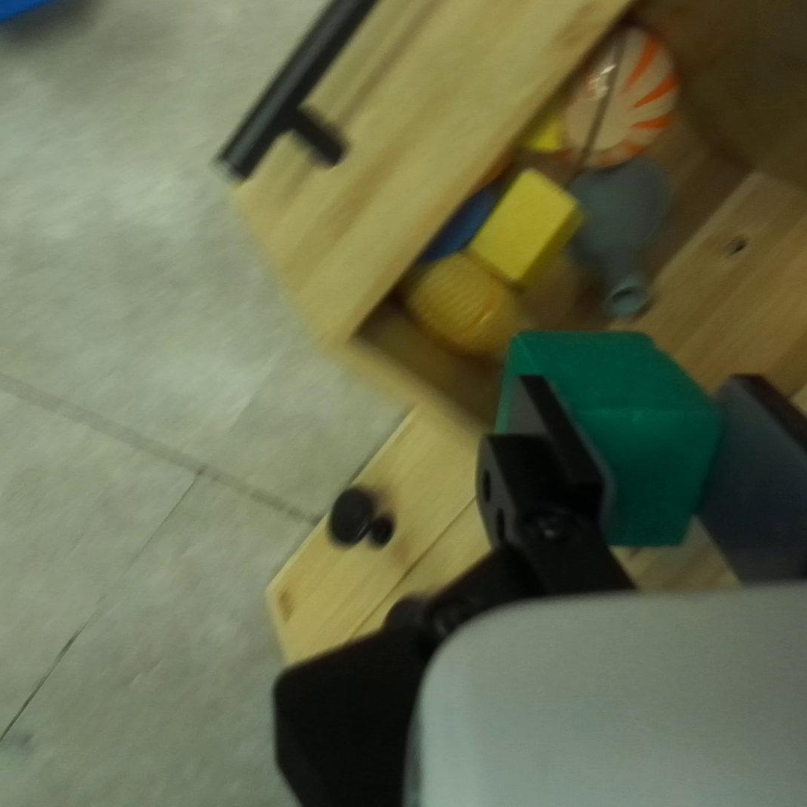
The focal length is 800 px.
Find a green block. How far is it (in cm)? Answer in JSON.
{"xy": [639, 407], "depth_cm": 15.0}
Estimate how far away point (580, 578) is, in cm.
10.4
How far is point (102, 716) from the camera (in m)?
0.47
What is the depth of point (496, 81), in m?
0.21
